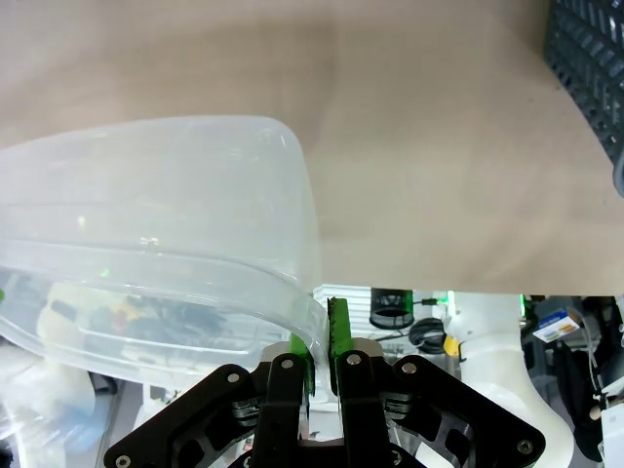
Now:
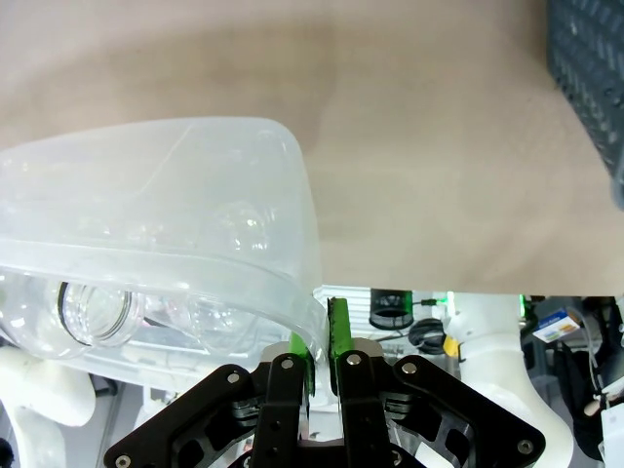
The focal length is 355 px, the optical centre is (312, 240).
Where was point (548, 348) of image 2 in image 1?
[548, 348]
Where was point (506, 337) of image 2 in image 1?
[506, 337]
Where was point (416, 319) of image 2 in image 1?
[417, 318]
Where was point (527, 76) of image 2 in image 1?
[529, 75]
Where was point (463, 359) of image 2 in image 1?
[463, 358]
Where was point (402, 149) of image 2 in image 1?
[402, 148]
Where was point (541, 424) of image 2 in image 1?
[541, 424]
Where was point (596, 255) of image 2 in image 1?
[596, 255]
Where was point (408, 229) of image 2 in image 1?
[408, 229]
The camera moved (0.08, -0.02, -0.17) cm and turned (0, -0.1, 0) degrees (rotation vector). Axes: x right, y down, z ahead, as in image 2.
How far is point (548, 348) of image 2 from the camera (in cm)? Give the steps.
Match in image 1: (548, 348)
Lens distortion: too large to triangulate
Depth ≈ 205.9 cm
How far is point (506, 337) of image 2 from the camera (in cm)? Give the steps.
Match in image 1: (506, 337)
Lens distortion: too large to triangulate
Depth ≈ 48.2 cm
